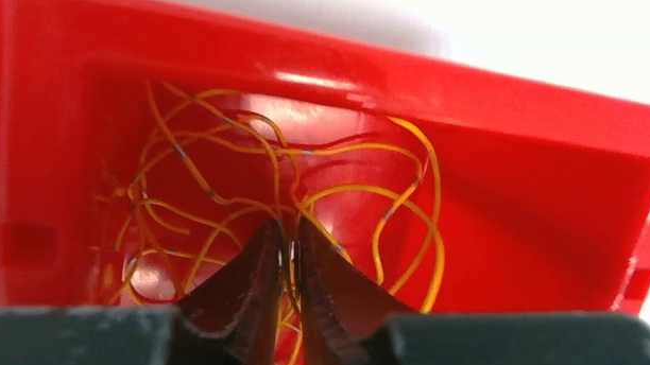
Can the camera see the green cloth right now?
nope
